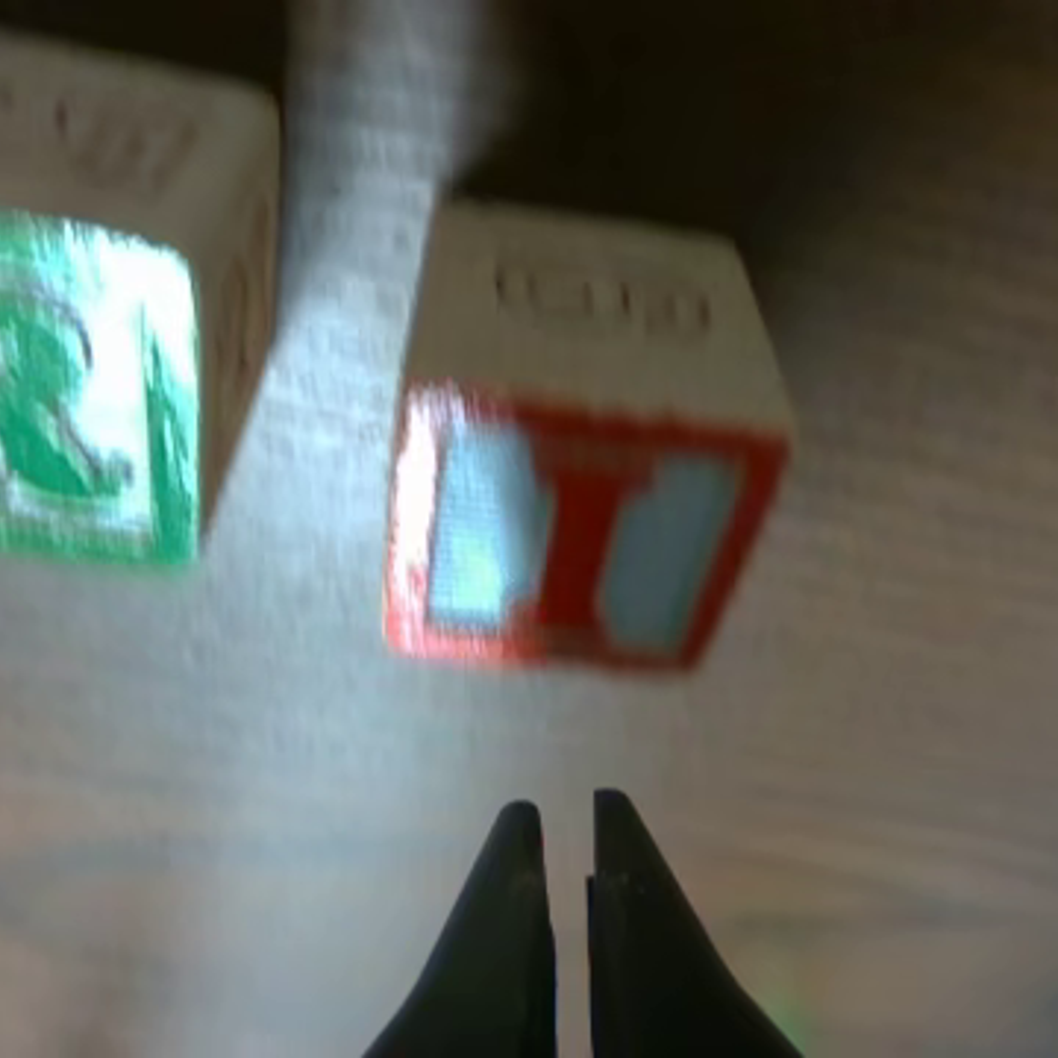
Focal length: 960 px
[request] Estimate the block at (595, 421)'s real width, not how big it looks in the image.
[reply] About 2.8 centimeters.
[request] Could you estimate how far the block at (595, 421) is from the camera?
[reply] About 6.8 centimeters.
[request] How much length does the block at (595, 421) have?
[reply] About 4.1 centimeters.
